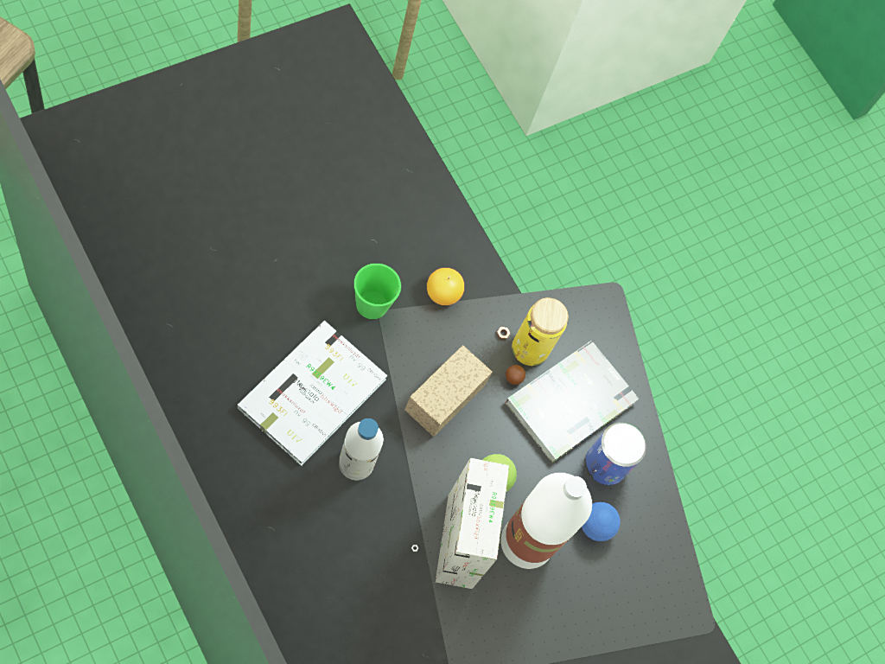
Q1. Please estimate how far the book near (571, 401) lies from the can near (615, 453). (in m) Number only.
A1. 0.15

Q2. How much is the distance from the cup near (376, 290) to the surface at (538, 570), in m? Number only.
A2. 0.54

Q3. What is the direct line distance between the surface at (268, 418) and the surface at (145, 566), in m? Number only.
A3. 0.71

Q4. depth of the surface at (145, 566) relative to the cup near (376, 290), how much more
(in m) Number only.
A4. 0.41

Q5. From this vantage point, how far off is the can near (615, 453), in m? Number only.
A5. 2.12

